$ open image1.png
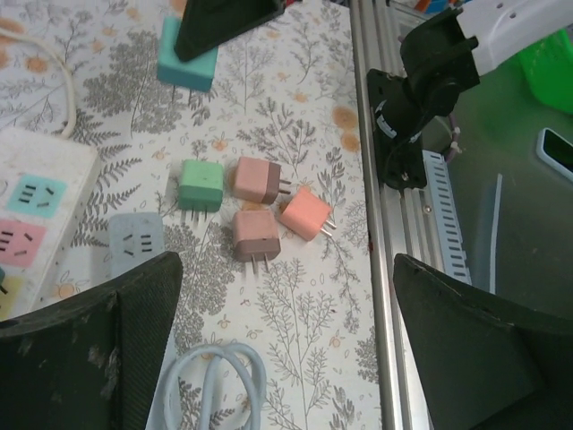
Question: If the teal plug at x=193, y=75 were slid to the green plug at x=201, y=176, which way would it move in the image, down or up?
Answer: down

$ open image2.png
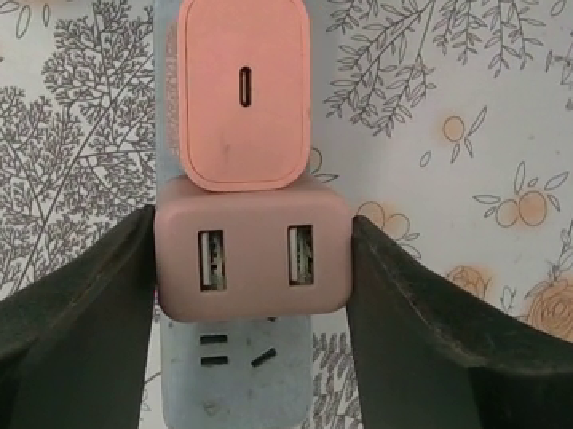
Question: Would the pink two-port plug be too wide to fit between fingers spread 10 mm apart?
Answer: yes

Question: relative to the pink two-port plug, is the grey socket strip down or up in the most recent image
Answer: down

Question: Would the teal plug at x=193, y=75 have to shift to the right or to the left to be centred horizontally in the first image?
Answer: right

